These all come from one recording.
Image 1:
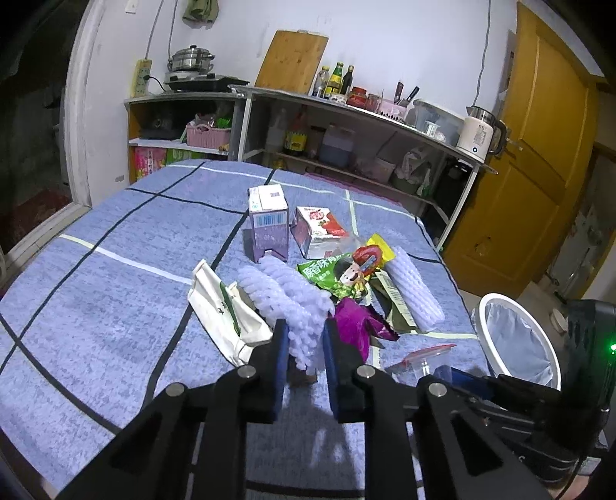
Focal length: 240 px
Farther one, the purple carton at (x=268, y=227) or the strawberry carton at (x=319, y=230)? I'd go with the strawberry carton.
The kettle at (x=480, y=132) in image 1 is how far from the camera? 65.1 cm.
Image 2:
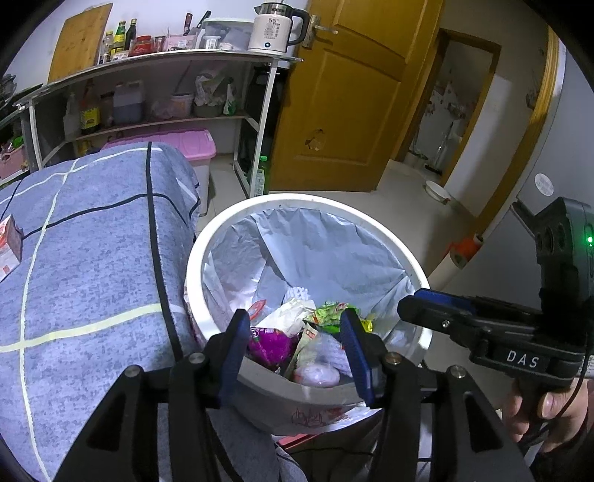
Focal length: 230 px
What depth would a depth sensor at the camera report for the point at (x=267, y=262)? Depth: 32.2 cm.
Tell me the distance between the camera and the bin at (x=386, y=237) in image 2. That's 27.0 cm.
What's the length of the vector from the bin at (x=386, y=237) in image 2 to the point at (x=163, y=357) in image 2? roughly 26.5 cm
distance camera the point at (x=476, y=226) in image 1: Somewhere near 100.9 cm.
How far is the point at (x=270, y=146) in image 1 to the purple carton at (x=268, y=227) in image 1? About 110.0 cm apart.
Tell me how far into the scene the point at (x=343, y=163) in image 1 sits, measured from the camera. Roughly 115.3 cm from the viewpoint.
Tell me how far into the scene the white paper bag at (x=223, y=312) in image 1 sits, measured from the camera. Approximately 16.7 cm.
